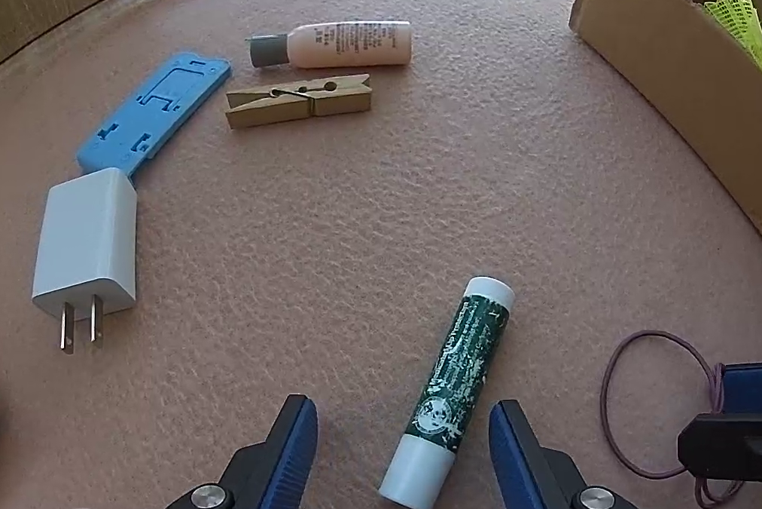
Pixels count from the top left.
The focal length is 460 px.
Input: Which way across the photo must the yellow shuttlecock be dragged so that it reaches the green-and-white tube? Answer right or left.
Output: left
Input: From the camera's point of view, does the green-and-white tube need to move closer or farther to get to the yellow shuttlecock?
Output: farther
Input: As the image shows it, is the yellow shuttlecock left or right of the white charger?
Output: right
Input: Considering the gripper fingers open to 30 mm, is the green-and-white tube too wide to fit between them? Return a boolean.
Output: false
